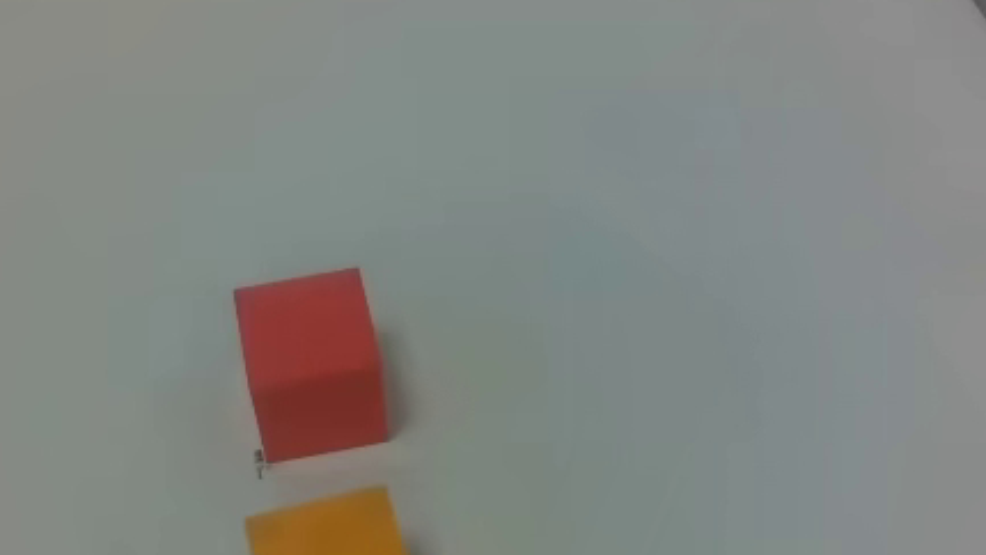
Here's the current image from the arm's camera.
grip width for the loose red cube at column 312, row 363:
4.1 cm
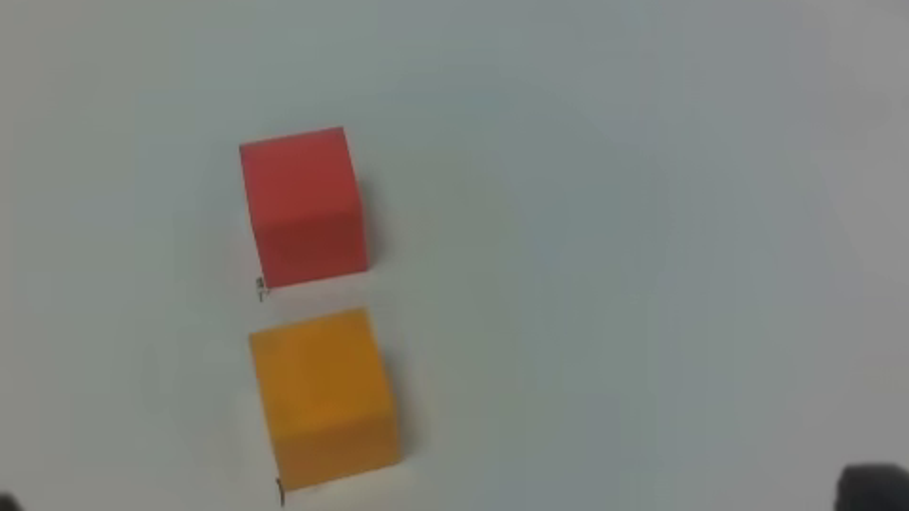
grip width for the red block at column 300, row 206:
4.0 cm
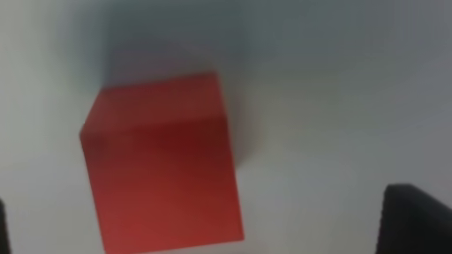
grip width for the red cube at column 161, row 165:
4.0 cm
